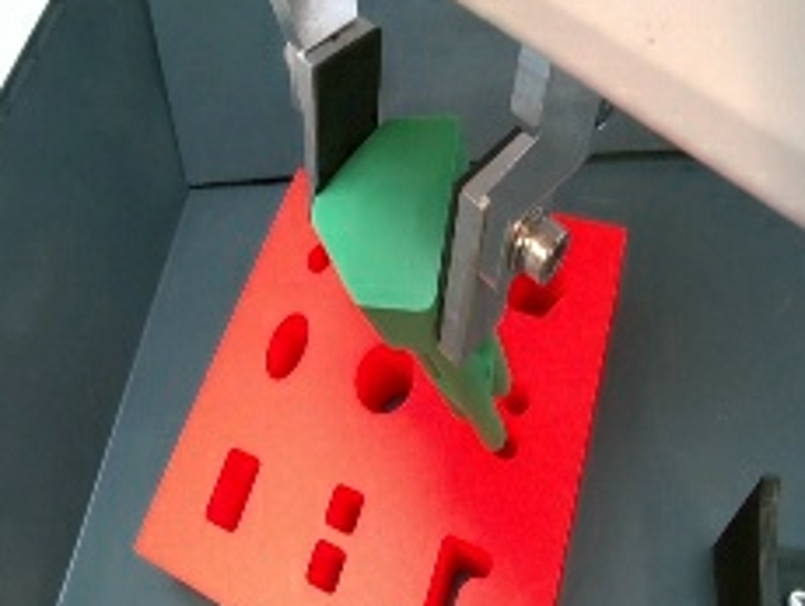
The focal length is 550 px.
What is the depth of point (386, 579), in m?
0.277
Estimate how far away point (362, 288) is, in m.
0.136
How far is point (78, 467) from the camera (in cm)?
40.4
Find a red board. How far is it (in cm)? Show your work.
Position in the image: (316, 485)
Endpoints: (186, 426), (570, 505)
Apparent size = √((570 - 186)² + (505 - 426)²) = 392 px
True size ≈ 22.8 cm
Depth = focal length · true size / apparent size = 550 · 22.8 / 392 = 32.0 cm
